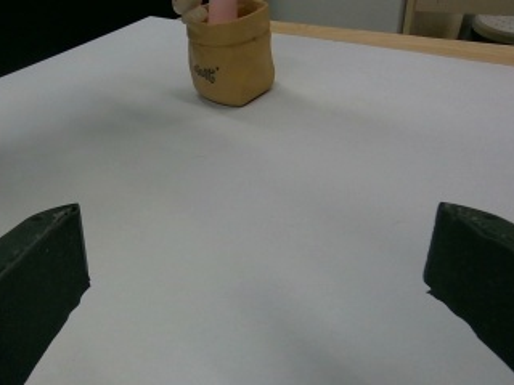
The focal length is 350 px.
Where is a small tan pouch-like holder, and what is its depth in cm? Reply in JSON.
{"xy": [228, 47], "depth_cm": 29.6}
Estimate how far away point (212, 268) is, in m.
0.194
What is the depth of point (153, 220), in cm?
23.2
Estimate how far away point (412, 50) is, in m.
0.393
